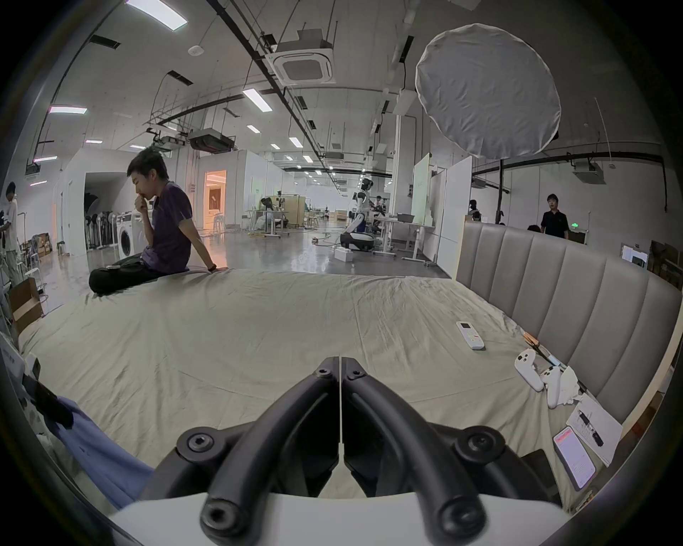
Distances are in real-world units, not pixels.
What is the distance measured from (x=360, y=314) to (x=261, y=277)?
524mm

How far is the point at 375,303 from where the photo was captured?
73.0cm

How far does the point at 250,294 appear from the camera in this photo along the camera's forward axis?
2.356 ft

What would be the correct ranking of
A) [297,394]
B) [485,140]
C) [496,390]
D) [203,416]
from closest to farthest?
1. [297,394]
2. [203,416]
3. [496,390]
4. [485,140]

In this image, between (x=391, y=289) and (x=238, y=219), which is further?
(x=238, y=219)

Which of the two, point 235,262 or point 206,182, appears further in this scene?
point 206,182

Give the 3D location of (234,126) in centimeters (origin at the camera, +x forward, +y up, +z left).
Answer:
(493.0, 492.1, 357.4)

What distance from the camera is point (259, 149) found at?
5797 millimetres

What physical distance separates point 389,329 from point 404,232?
485.6 centimetres

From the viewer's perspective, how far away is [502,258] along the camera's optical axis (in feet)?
2.227

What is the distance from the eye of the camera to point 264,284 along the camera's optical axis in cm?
82.7

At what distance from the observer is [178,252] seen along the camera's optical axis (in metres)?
0.833

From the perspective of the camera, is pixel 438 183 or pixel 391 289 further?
pixel 438 183

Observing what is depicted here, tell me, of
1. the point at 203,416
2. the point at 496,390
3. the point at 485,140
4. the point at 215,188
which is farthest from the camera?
the point at 215,188

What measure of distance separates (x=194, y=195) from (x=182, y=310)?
7420 mm

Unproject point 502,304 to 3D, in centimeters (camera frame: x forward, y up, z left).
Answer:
(65.8, -12.8, -66.8)

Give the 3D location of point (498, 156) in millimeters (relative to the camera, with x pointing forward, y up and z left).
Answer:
(815, 688, -925)

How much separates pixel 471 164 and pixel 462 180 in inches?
13.15

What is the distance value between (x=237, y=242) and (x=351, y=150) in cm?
472.5

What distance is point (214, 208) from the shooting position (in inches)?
228.48

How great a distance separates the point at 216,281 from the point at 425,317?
0.879 metres

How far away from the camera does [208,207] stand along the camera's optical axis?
5.753m

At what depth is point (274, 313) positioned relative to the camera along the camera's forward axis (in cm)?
60.7
